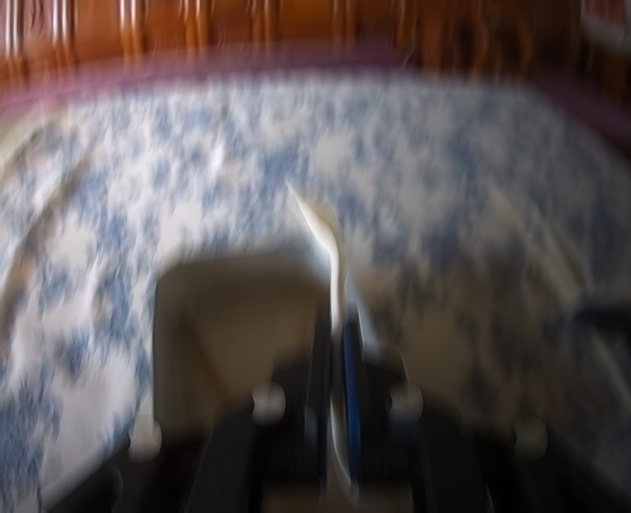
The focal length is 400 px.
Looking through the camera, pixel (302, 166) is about 17.2 inches away.
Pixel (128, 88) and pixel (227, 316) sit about 36.7 inches from each other.
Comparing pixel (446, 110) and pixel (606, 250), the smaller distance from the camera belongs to pixel (606, 250).
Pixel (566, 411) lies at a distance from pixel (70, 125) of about 27.7 inches.
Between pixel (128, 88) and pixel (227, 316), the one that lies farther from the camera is pixel (128, 88).
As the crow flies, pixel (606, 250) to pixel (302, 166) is 14.0 inches.
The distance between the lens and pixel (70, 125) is 20.2 inches.
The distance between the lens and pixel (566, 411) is 8.9 inches.
